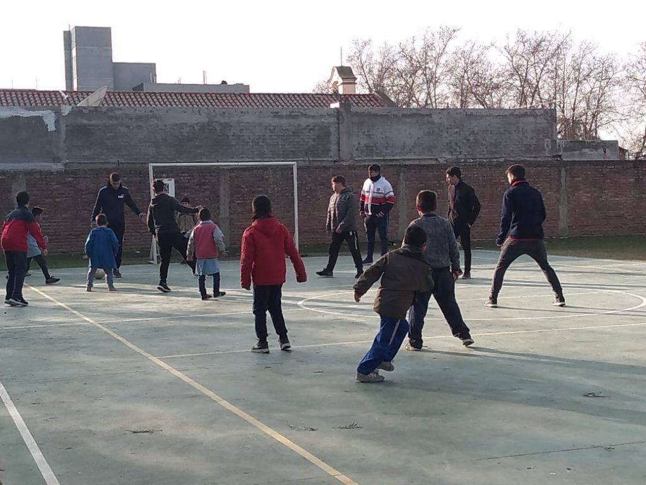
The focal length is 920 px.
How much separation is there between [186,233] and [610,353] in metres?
12.9

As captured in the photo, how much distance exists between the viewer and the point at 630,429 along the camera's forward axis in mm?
5965

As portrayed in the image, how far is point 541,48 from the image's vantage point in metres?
59.3

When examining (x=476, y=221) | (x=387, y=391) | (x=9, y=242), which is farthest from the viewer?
(x=476, y=221)

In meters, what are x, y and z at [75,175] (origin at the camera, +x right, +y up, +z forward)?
(-6.67, 1.79, 24.67)

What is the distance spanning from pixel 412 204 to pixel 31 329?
1850cm

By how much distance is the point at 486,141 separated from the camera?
32125mm

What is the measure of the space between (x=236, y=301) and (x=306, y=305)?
4.05ft

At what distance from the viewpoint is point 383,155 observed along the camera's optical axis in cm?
3086

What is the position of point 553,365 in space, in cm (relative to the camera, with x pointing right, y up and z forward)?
(206, -109, 816)

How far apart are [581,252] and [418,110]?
10449mm

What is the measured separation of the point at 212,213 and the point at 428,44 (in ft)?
138

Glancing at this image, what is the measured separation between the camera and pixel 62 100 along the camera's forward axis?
38719 mm

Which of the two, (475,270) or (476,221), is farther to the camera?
(476,221)

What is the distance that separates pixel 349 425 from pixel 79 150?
74.8 feet

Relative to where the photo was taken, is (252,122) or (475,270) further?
(252,122)

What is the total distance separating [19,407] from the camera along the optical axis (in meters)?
6.85

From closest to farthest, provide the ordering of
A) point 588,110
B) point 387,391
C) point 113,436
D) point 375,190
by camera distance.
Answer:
point 113,436, point 387,391, point 375,190, point 588,110

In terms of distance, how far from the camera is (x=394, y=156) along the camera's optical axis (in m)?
31.0

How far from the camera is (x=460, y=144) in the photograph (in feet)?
104

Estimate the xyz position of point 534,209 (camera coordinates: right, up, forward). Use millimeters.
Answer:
(2720, 426, 11773)

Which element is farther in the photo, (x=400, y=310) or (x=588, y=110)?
(x=588, y=110)

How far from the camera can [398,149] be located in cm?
3106
